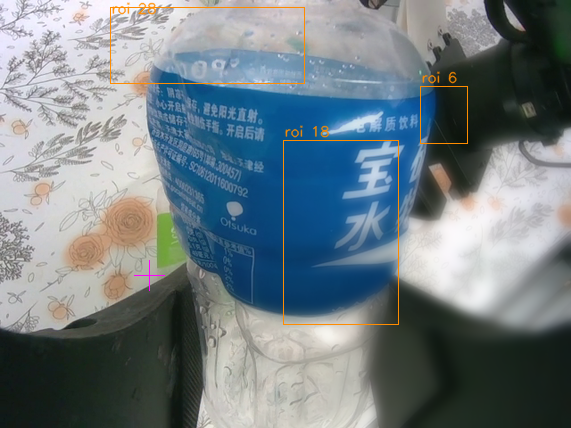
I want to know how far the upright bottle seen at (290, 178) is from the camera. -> The camera is 5.8 centimeters from the upright bottle seen at (290, 178).
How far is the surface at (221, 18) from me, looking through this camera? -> Looks like 6.8 centimeters.
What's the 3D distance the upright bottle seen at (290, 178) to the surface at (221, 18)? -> Roughly 3.7 centimeters in a straight line.
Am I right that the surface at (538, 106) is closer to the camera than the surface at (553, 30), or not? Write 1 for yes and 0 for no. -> 0
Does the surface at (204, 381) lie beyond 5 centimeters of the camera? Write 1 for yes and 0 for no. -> 1
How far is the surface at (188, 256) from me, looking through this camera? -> About 8.7 centimeters.
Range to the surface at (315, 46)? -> Roughly 6.2 centimeters.
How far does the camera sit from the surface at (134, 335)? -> That's 7.0 centimeters.
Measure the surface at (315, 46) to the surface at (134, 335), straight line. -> Somewhere around 6.6 centimeters.
